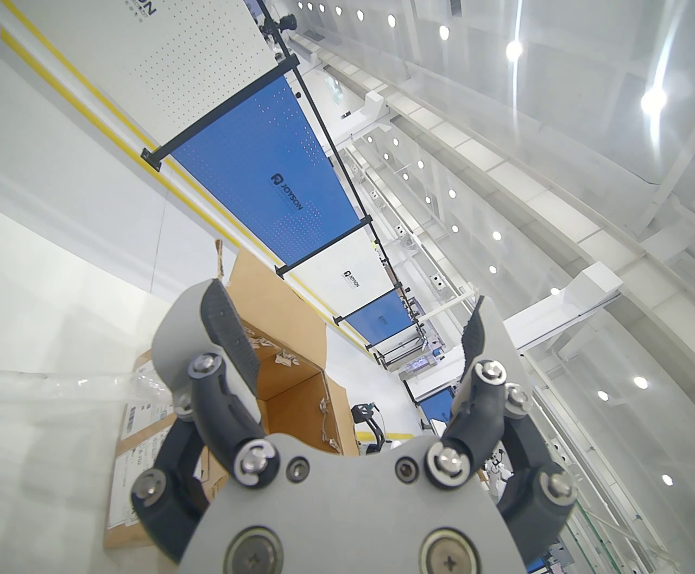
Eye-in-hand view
Along the camera's optical axis, how much farther is the spot at (323, 143) than the box seen at (282, 305)? Measure in cm. Answer in a sentence.
The depth gap between the box seen at (282, 305) and the farther spot at (323, 143) is 243 cm.
distance camera the spot at (571, 364)
Measure in cm. Tell me briefly.
The scene depth at the spot at (571, 364) is 765 cm.
Ranking the spot at (545, 228) and the spot at (380, 284) by distance from the camera, which comes out farther? Answer in a sentence.
In this photo, of the spot at (545, 228) and the spot at (380, 284), the more distant one is the spot at (545, 228).
Measure how far the box seen at (282, 305) and the spot at (253, 340) are from each other. Measure in cm. Answer in a sentence.
Measured in 3D, the distance from the box seen at (282, 305) to the spot at (253, 340) is 9 cm.
Length of the straight line joining the spot at (465, 182) and the spot at (380, 284)? Measure in cm. Answer in a sentence.
From the spot at (465, 182) to the spot at (380, 284) it is 678 cm.
Given the spot at (253, 340) and the spot at (465, 182), return the one farther from the camera. Answer in a sentence.
Between the spot at (465, 182) and the spot at (253, 340), the one that lies farther from the camera is the spot at (465, 182).
If you stretched a string from the spot at (571, 364) straight to the spot at (323, 143), how long would it be? Measure in cm. Answer in a sentence.
The 3D distance between the spot at (571, 364) and the spot at (323, 143) comes to 937 cm.
